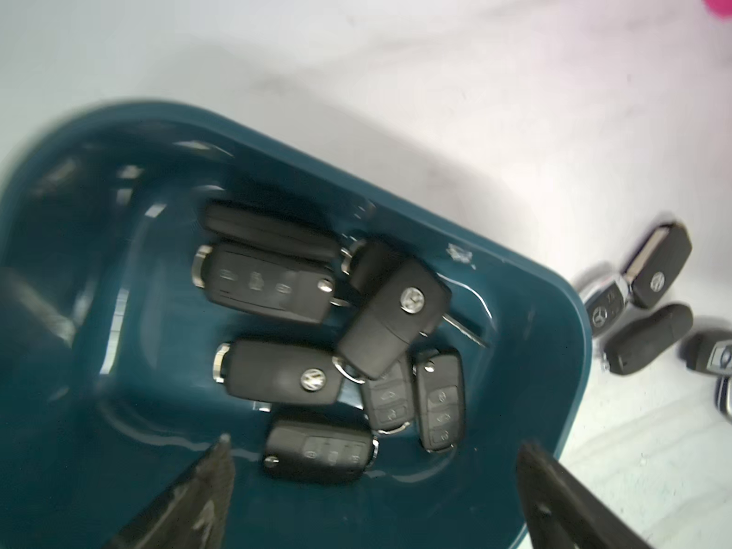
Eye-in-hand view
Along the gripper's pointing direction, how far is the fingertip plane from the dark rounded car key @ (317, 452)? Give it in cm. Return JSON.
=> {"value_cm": 5.2}
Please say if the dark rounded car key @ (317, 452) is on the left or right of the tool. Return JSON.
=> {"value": "left"}
